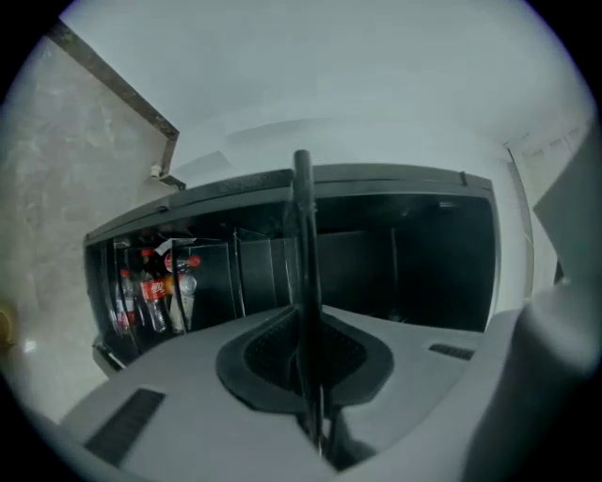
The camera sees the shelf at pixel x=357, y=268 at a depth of 16.8 in.
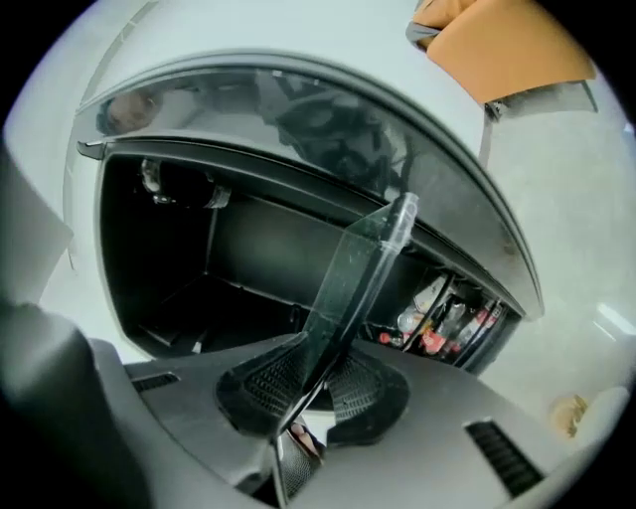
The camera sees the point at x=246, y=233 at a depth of 16.3 in.
